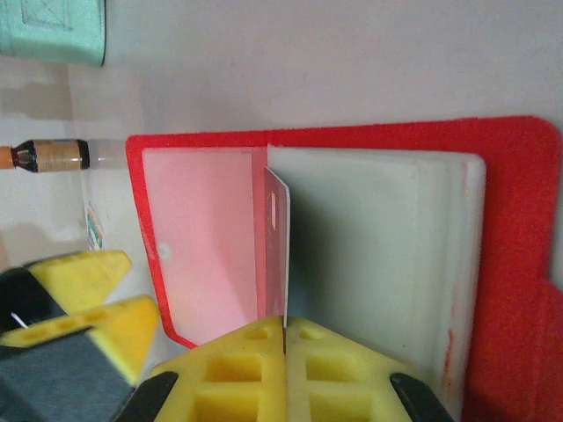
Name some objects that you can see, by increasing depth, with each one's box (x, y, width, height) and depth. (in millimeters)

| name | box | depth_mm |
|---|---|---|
| mint green pouch | [0, 0, 106, 66] | 294 |
| small brown bottle | [0, 139, 90, 33] | 431 |

